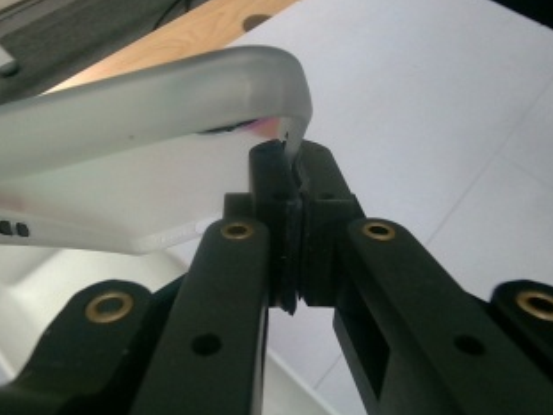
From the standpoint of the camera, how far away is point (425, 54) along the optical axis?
46.3cm

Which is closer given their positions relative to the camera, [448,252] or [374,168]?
[448,252]

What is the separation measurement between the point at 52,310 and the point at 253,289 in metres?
0.27

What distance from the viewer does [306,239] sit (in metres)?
0.09

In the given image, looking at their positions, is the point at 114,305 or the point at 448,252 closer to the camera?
the point at 114,305

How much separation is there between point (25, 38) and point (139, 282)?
1.50m

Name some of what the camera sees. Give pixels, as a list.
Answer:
- translucent phone case (88,127)

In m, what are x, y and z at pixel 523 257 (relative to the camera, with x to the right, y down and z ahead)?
(0.211, 0.043, 0.338)

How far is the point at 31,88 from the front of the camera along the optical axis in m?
1.24

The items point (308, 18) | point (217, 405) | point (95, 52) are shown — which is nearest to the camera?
point (217, 405)

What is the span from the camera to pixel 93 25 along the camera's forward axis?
143.2 centimetres

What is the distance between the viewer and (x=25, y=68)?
128.5 centimetres

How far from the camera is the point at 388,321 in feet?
0.21

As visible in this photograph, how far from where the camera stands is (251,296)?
0.06m

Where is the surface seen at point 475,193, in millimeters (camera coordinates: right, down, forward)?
(186, -13, 368)

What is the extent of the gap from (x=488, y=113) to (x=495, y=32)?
0.489ft

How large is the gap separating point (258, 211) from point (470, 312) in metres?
0.05

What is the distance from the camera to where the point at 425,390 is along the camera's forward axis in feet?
0.17
